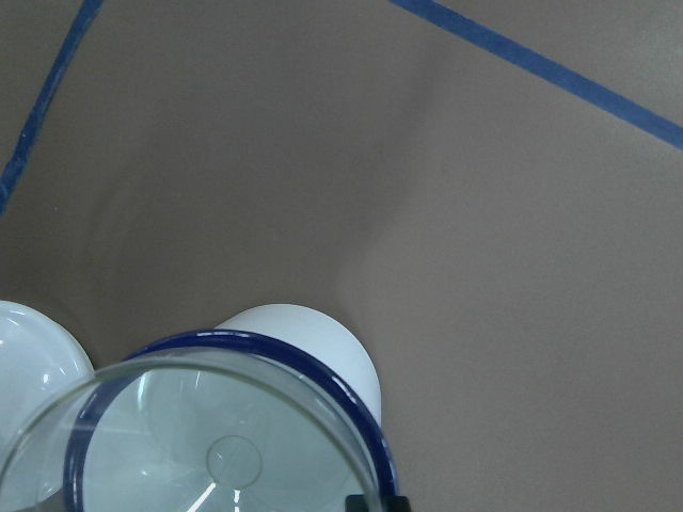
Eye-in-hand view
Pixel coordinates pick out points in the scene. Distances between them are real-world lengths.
- distance the spot at (136, 99) and the spot at (517, 45)
A rough figure will do.
- 19 cm
- Based on this photo, what's the distance between the spot at (209, 280) and the spot at (618, 259)? A rough figure will do.
- 21 cm
- What is the true 3D distance from the spot at (343, 211) to the spot at (174, 258)? A rough figure will do.
- 9 cm
- Is the spot at (517, 45) more distant from the camera than 10 cm? Yes or no?
- Yes
- Compute the depth of the spot at (136, 99) in camera coordinates. A rough figure will do.
- 26 cm
